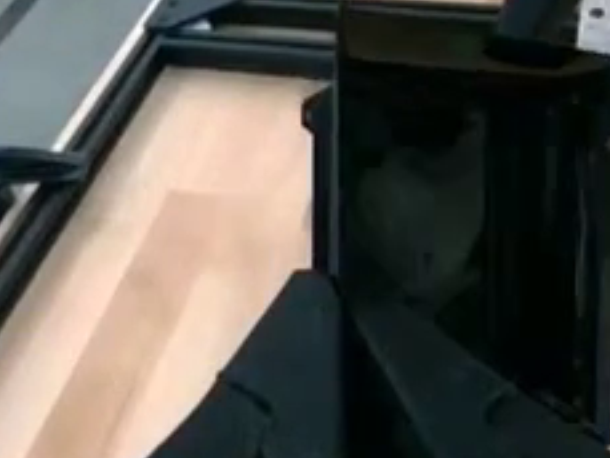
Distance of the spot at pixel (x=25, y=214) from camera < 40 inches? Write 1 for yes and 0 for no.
1
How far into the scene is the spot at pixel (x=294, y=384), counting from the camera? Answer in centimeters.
7.7 centimeters.
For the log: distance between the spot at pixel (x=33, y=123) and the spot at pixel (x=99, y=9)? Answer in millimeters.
469 millimeters.
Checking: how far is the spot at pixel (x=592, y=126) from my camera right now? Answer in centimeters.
13.1 centimeters.
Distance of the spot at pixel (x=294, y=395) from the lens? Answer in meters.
0.075 meters.
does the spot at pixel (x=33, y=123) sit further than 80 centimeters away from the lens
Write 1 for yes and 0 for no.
1
